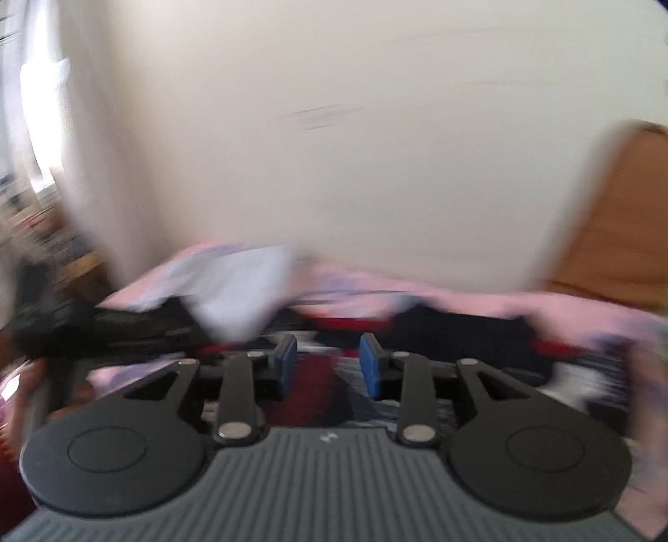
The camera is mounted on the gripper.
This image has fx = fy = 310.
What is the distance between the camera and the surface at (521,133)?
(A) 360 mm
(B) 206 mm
B

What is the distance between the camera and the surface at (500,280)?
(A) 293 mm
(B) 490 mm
A

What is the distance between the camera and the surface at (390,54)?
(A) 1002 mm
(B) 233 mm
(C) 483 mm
B

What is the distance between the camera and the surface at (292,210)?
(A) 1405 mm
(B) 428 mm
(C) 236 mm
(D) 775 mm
B

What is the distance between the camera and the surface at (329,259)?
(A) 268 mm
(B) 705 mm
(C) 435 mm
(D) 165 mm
C

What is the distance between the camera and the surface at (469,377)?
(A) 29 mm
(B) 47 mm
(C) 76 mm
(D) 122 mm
C

